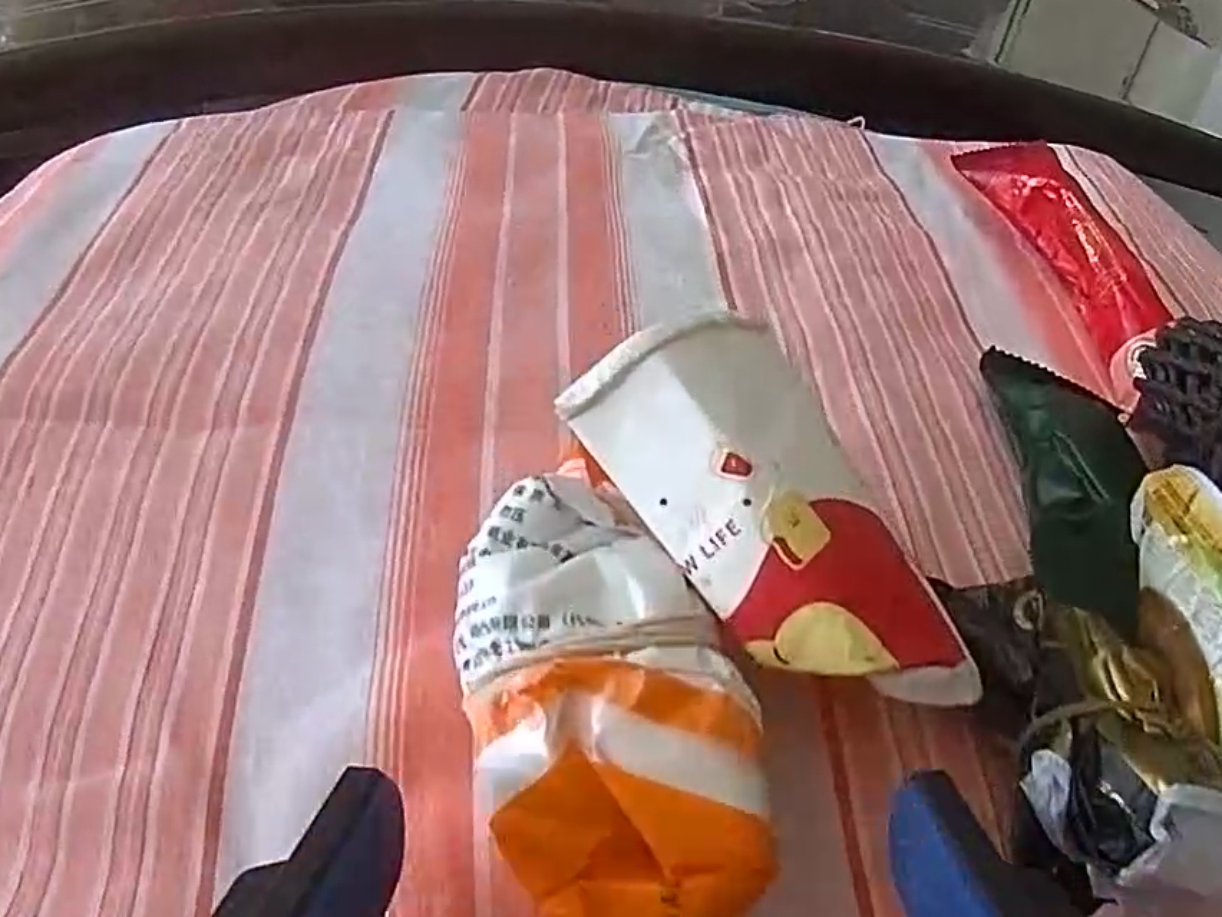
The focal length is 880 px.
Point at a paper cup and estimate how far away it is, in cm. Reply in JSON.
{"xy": [700, 422], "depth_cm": 14.0}
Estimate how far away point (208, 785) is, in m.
0.132
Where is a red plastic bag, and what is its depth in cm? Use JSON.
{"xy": [1115, 299], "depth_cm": 24.5}
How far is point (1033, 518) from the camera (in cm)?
19.5
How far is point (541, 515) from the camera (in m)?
0.140
